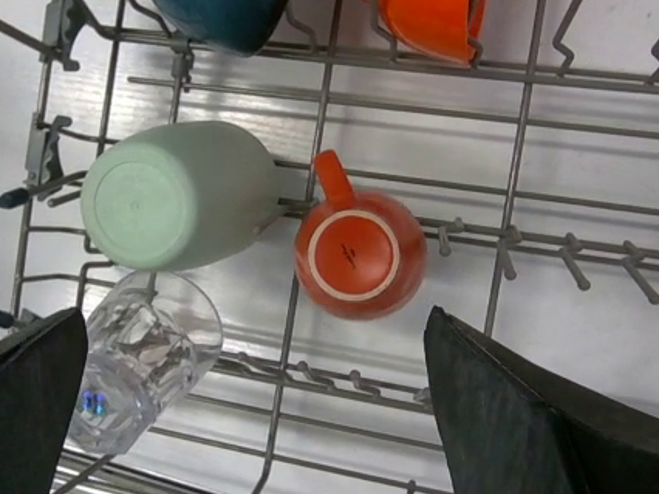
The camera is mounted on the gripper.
1. To help someone find the pale green cup at pixel (180, 195), should I tell them to look left of the small orange cup at pixel (359, 242) in the image?
Yes.
2. Would a gripper entering from the right border of the photo reach the pale green cup at pixel (180, 195) sooner than one entering from the left border?
No.
